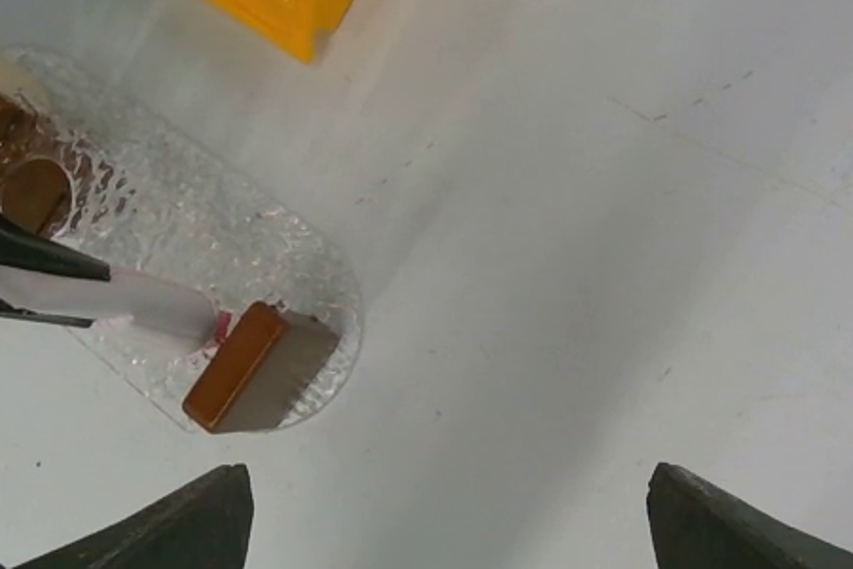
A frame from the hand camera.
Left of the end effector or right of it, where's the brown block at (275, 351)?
left

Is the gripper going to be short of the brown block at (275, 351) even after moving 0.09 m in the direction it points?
Yes

